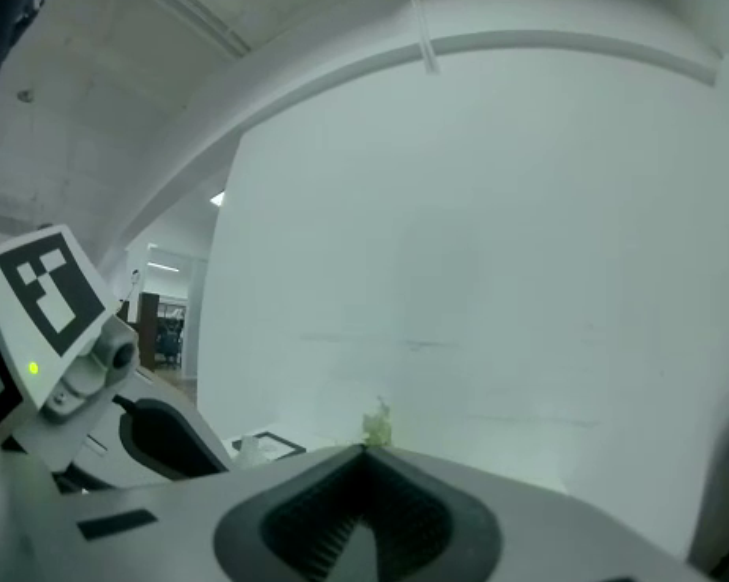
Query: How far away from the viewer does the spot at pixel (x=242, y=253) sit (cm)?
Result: 88.1 centimeters.
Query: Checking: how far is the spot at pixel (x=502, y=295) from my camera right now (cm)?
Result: 47.6 centimeters or so.
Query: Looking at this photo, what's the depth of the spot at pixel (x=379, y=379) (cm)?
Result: The spot at pixel (x=379, y=379) sits about 55.1 centimeters away.
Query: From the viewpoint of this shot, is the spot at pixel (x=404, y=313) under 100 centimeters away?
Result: yes
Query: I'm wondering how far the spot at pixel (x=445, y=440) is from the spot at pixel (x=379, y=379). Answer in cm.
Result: Around 21.6 centimeters, point to point.
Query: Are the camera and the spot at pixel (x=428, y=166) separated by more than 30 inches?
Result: no
